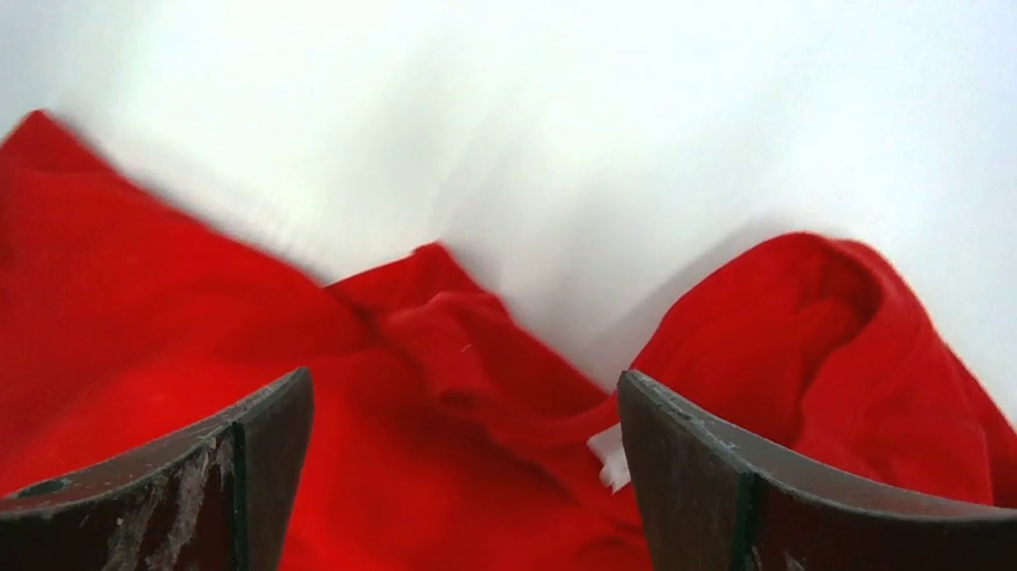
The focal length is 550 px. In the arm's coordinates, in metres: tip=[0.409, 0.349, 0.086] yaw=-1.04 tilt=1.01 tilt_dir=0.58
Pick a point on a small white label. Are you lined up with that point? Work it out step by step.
Small white label: pixel (610, 456)
Going straight down, the gripper lands at: (480, 384)
Offset right in the image ≈ 0.044 m
Offset up in the image ≈ -0.024 m
Image right, in the arm's axes = (cos(yaw), sin(yaw)) = (cos(-1.04), sin(-1.04)) = (0.506, -0.862)
Image up, in the arm's axes = (-sin(yaw), cos(yaw)) = (0.862, 0.506)
Move = offset right × image right + offset up × image up = 0.044 × (0.506, -0.862) + (-0.024) × (0.862, 0.506) = (0.002, -0.050) m
New position = tip + move = (0.409, 0.349) + (0.002, -0.050) = (0.411, 0.299) m
Distance to move = √(0.002² + (-0.050)²) = 0.050 m
Lined up (within 0.02 m)? 0.050 ≥ 0.02, so no
